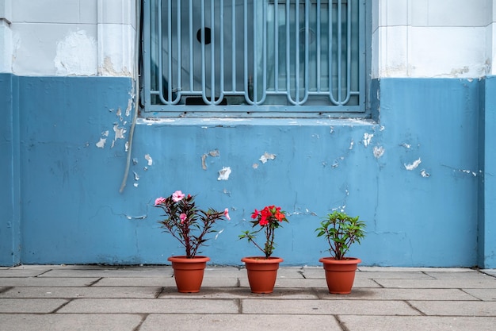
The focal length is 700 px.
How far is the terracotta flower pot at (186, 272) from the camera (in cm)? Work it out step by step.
Endpoints: (167, 259), (209, 259)
Physical size ~ 32.9 cm
Size in pixels = 209 - 167 = 42 px
Distance = focal length * physical size / size in pixels = 700 * 32.9 / 42 = 548.3 cm
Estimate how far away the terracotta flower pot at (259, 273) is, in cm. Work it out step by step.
Endpoints: (241, 260), (283, 260)
Physical size ~ 32.8 cm
Size in pixels = 283 - 241 = 42 px
Distance = focal length * physical size / size in pixels = 700 * 32.8 / 42 = 546.7 cm
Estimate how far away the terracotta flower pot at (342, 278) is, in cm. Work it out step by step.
Endpoints: (319, 260), (360, 260)
Physical size ~ 32.6 cm
Size in pixels = 360 - 319 = 41 px
Distance = focal length * physical size / size in pixels = 700 * 32.6 / 41 = 556.6 cm
